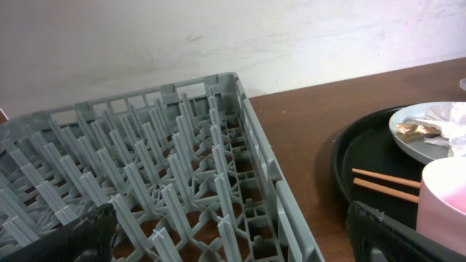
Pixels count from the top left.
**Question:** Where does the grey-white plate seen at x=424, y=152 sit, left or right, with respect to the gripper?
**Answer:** right

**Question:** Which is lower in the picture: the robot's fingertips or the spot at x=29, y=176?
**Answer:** the robot's fingertips

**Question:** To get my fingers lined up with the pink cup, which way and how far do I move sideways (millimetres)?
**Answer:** right by 161 millimetres

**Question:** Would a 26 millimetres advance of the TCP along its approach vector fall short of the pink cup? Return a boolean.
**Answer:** true

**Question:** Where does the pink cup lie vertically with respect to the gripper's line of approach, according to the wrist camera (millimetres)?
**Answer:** down by 73 millimetres

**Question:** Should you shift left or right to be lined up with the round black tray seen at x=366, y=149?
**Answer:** right

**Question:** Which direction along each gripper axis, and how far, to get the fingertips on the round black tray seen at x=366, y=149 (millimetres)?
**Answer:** right by 207 millimetres; down by 114 millimetres; forward by 246 millimetres

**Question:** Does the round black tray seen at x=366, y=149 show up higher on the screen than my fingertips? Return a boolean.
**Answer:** true

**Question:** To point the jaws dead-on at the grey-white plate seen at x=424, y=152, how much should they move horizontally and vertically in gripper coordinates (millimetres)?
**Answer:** right by 275 millimetres; down by 103 millimetres

